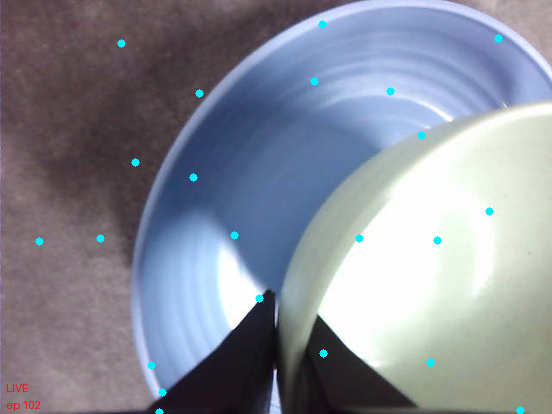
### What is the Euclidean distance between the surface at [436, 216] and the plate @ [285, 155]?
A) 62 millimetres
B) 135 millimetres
A

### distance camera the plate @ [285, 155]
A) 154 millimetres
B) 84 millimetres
A

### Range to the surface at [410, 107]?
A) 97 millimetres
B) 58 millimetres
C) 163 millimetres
C

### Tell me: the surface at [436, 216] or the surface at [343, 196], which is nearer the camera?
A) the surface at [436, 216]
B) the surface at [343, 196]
B

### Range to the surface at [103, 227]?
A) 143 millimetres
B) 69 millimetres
A

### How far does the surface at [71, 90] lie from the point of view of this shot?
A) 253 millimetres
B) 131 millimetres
B

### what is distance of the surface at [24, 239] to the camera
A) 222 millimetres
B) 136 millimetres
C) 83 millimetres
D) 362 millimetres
B

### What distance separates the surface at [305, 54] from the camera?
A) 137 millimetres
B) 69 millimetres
A

